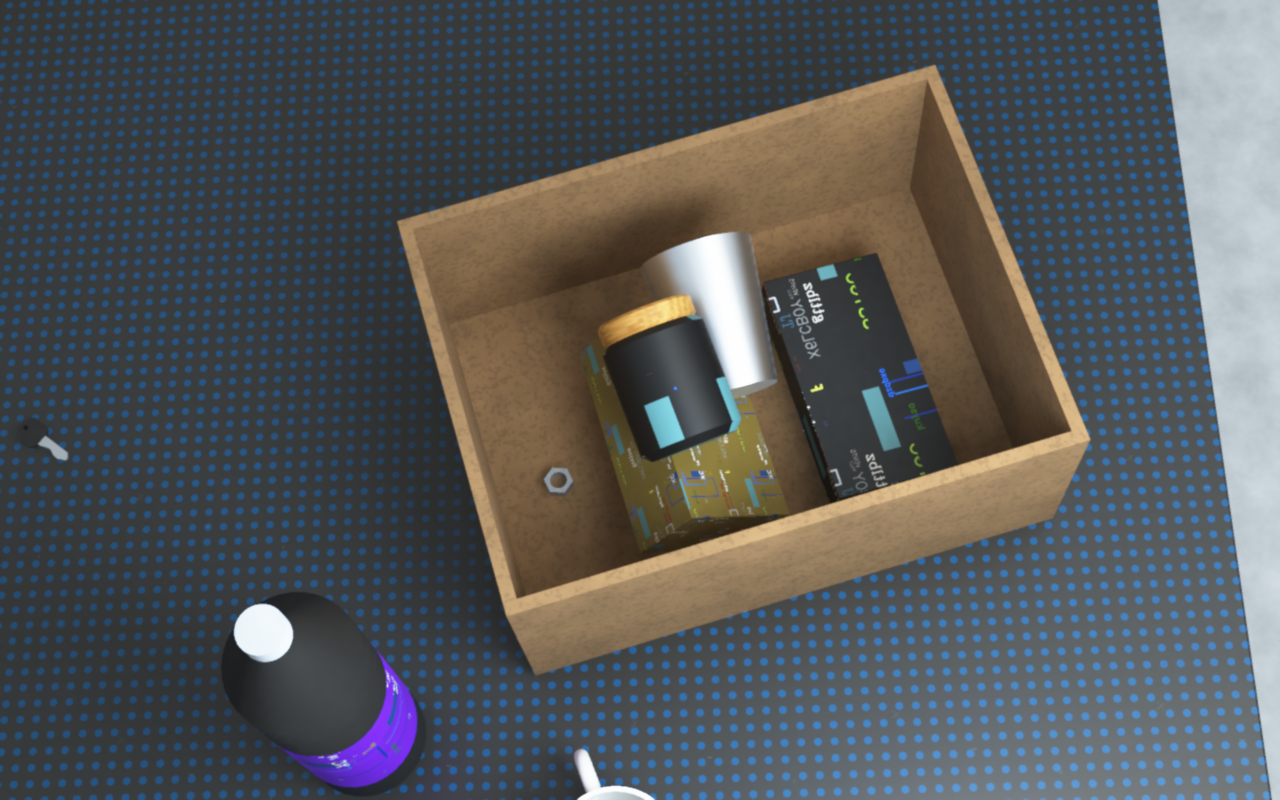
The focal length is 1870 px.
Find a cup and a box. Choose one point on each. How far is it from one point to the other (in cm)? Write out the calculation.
Cup: pixel (721, 303), depth ~ 131.2 cm
Box: pixel (855, 378), depth ~ 139.4 cm
Gap across the image ~ 11.5 cm
Depth gap = 139.4 - 131.2 = 8.2 cm
Straight-line distance = sqrt(gap across the image**2 + depth gap**2) = sqrt(11.5**2 + 8.2**2) = 14.1 cm
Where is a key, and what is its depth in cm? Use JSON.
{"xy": [39, 438], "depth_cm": 146.0}
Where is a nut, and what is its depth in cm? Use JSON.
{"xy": [555, 474], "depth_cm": 141.8}
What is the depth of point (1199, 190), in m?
2.302
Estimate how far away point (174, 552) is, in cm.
142.3
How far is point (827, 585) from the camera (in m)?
1.380
